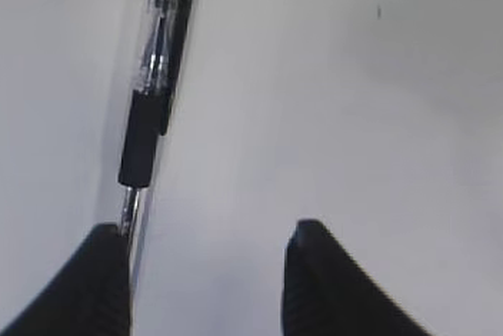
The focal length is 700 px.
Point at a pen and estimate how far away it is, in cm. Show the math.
Position in the image: (167, 15)
Endpoints: (127, 122), (165, 129)
Apparent span = √((165 − 127)² + (129 − 122)²) = 39 px
Actual span ≈ 1.2 cm
Distance = focal length × actual span ÷ apparent span = 700 × 1.2 ÷ 39 = 21.5 cm
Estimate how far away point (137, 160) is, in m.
0.22
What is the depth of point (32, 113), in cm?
21.8
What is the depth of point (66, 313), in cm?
8.7
